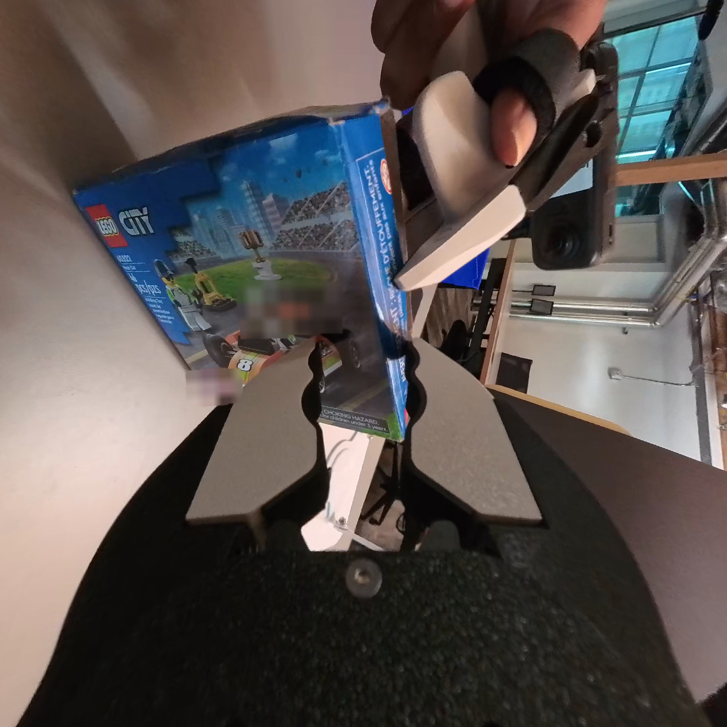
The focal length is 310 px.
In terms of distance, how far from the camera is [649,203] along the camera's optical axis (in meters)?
4.90

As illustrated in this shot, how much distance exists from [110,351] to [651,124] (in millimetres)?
7692

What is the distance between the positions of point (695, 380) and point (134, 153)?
5.54 metres

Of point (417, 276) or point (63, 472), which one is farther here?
point (63, 472)

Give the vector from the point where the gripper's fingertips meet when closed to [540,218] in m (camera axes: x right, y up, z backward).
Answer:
(0.117, 0.088, -0.058)

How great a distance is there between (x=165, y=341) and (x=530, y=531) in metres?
0.23

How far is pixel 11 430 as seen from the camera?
0.15 metres

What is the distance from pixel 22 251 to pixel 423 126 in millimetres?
185

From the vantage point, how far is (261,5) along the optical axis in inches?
8.95

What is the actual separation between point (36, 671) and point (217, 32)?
403 millimetres

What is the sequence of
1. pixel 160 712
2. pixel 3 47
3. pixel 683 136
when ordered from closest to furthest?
1. pixel 160 712
2. pixel 3 47
3. pixel 683 136

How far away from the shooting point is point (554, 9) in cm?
10.9

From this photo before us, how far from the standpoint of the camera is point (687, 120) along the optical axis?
439.4 cm

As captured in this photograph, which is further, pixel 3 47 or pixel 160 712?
pixel 3 47

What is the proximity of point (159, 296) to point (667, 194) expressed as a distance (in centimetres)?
690.3

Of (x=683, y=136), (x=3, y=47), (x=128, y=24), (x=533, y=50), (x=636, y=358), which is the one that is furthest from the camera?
(x=683, y=136)

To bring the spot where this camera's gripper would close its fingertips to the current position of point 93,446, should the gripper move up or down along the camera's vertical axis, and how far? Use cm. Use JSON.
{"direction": "down", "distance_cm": 5.7}

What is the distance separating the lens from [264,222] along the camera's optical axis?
0.11 meters

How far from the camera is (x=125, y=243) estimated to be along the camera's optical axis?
0.15 metres

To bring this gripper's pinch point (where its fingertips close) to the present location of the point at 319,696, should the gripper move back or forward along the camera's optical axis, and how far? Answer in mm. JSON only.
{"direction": "back", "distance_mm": 106}

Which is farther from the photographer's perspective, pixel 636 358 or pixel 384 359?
pixel 636 358

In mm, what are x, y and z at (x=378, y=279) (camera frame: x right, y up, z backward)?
(6, 30, -111)

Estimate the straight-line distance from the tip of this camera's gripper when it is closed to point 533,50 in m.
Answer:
0.12

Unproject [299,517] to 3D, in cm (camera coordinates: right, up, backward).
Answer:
(-1.5, -3.7, -7.2)

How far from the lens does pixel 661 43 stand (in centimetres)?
408.4

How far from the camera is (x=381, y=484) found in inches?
93.13

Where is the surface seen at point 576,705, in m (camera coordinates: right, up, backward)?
(0.026, -0.043, -0.038)
